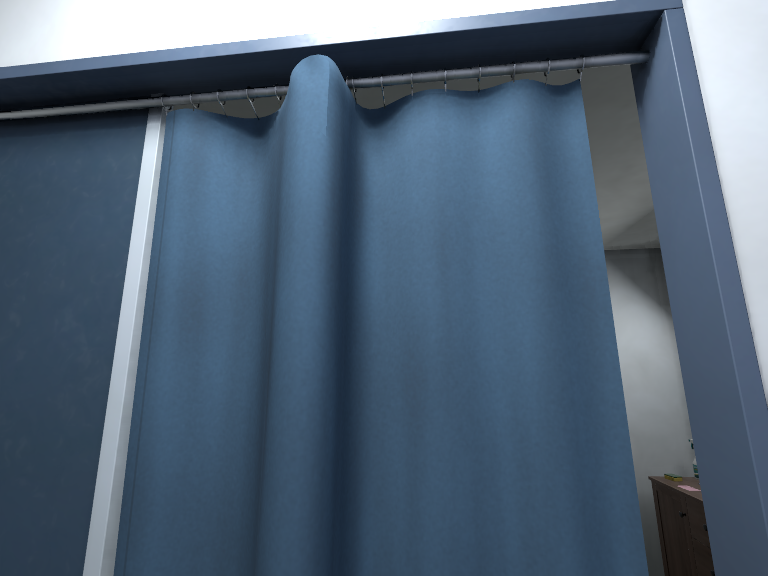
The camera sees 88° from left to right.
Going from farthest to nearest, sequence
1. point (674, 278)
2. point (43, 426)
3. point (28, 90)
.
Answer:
point (28, 90)
point (43, 426)
point (674, 278)

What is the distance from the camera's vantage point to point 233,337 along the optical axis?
660 mm

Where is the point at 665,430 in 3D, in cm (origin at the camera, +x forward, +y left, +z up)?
(311.2, -220.5, -111.6)

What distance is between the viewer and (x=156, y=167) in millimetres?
721

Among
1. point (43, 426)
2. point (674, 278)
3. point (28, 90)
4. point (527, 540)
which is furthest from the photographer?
point (28, 90)

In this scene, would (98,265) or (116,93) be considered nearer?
(98,265)

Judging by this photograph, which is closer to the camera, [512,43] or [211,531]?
[211,531]

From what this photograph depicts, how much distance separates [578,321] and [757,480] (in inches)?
9.94

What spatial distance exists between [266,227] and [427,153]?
29.7cm

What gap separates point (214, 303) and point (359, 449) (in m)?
0.34

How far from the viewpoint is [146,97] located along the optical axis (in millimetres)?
757

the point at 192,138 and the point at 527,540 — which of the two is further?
the point at 192,138

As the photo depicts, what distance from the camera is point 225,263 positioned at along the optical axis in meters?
0.69

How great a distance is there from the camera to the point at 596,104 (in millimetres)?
1614

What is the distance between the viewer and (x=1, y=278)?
27.84 inches

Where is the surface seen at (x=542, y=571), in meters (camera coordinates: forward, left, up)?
(0.506, -0.202, -0.361)

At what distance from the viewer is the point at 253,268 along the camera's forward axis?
0.68m

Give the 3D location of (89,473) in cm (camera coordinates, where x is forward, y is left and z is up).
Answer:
(61.1, 45.3, -28.5)

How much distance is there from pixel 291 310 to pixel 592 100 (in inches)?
64.51

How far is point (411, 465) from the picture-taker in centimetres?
56.0

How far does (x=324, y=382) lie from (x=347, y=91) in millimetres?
470

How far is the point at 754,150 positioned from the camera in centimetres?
52.9

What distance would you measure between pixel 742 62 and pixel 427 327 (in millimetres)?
579
